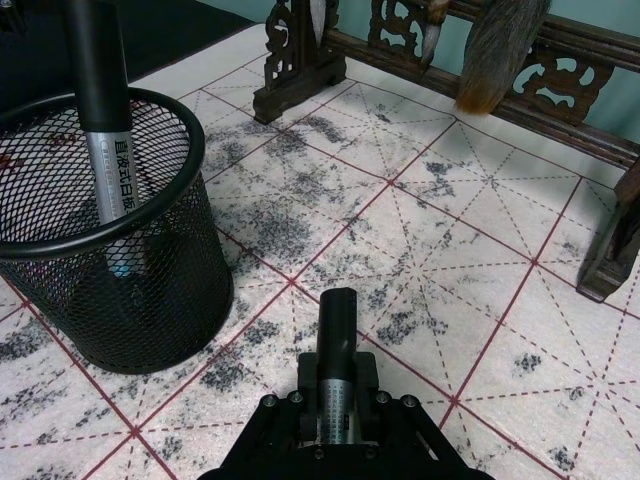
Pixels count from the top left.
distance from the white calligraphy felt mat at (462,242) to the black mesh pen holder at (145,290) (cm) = 17.4
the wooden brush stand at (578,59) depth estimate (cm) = 19.2
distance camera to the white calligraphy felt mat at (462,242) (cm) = 23.2
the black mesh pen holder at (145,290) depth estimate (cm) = 14.0
